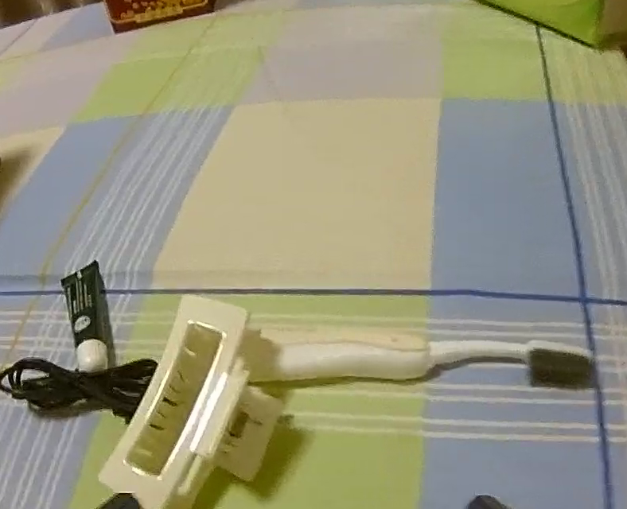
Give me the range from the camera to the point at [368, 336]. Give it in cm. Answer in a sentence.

The point at [368, 336] sits 25.5 cm from the camera.

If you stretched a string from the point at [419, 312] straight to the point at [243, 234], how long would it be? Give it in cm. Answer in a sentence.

Measured in 3D, the distance from the point at [419, 312] to the point at [243, 234] is 11.1 cm.

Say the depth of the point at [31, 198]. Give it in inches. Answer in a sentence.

From where the picture was taken, the point at [31, 198] is about 15.5 in away.

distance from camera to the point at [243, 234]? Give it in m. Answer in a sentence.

From the lens, the point at [243, 234] is about 0.329 m away.

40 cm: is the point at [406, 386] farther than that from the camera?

No.

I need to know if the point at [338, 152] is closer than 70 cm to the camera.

Yes.

